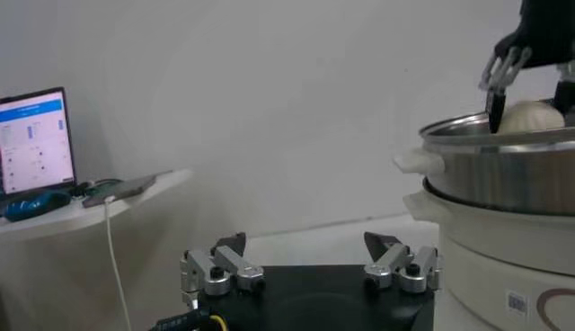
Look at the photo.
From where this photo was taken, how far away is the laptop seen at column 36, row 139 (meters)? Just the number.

0.693

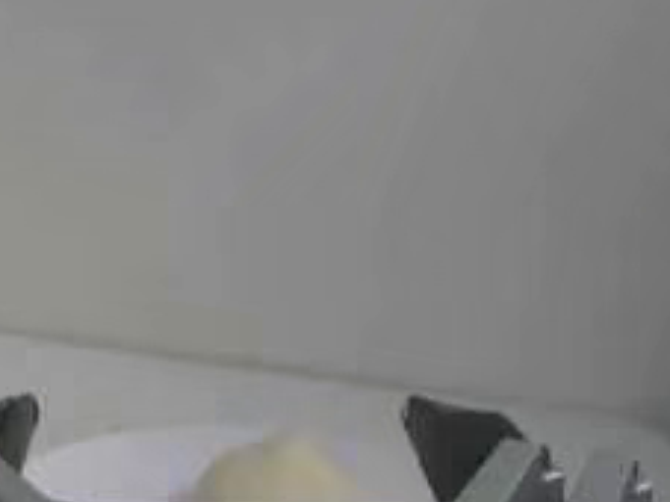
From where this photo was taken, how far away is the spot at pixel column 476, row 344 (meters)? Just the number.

0.686

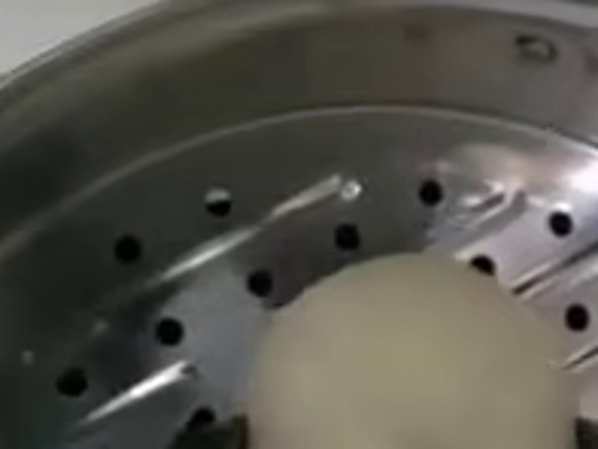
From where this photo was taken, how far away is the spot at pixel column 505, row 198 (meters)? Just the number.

0.256

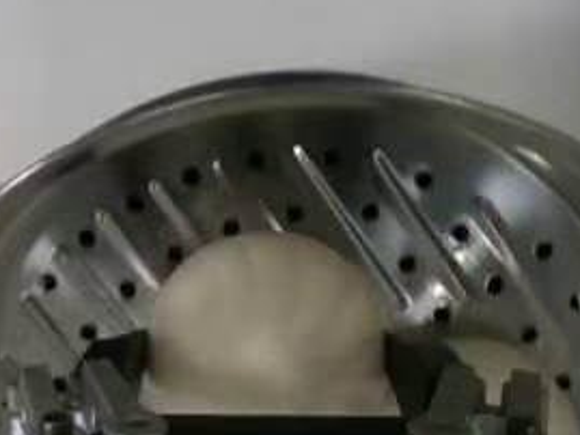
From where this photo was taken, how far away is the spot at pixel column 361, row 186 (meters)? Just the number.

0.269

